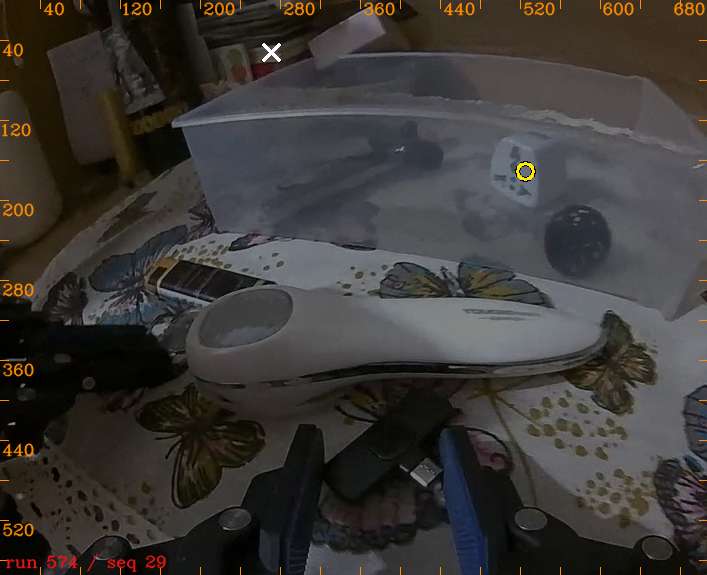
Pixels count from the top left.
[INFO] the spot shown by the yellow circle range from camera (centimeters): 15.0
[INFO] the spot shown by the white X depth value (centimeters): 33.7
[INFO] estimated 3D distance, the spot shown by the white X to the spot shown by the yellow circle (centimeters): 28.5
